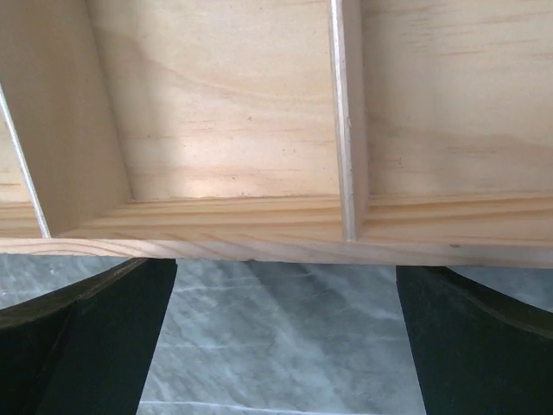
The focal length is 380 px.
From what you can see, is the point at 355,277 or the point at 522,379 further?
the point at 355,277

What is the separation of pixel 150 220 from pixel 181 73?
58 millimetres

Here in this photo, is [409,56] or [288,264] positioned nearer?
[409,56]

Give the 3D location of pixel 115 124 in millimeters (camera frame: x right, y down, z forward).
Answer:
(-67, -35, 159)

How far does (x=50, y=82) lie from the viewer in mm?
133

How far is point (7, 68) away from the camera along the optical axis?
120 millimetres

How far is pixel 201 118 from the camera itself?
5.88 inches

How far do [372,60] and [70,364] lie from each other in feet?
0.402

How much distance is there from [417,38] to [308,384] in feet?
0.530

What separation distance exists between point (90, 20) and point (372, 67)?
0.111m

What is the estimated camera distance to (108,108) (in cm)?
15.6

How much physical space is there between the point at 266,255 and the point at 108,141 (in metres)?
0.089

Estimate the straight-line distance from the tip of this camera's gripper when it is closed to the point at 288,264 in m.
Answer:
0.020

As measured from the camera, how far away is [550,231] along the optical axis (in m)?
0.094

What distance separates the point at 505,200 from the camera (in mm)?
121

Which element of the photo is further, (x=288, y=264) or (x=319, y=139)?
(x=288, y=264)

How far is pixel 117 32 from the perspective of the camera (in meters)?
0.148

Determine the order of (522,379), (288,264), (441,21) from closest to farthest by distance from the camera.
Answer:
(522,379) < (441,21) < (288,264)

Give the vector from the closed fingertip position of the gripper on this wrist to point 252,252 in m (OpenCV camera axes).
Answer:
(-0.009, -0.005, -0.038)

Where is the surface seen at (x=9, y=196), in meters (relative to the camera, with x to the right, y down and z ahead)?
(-0.128, -0.005, 0.185)

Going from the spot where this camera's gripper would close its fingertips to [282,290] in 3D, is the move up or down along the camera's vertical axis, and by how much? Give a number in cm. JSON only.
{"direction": "down", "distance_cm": 2.0}

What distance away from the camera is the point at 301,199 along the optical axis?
14.2 cm

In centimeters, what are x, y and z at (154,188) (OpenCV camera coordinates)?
(-5.2, -0.8, 16.2)

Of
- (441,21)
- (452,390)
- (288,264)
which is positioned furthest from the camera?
(288,264)

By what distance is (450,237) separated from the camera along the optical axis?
0.097 metres

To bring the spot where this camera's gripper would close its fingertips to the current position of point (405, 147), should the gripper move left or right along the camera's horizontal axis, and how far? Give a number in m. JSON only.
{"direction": "right", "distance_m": 0.043}

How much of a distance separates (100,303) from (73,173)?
63 millimetres
